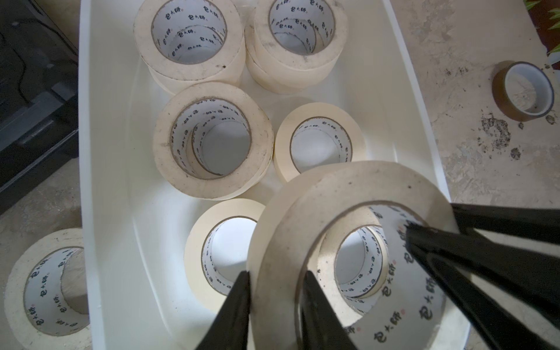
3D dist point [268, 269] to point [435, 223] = 3.3 in
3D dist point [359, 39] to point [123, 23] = 11.7 in
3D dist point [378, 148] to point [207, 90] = 8.9 in
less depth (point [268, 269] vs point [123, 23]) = point [268, 269]
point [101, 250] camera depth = 6.5 in
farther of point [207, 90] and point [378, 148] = point [378, 148]
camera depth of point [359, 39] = 10.7 in
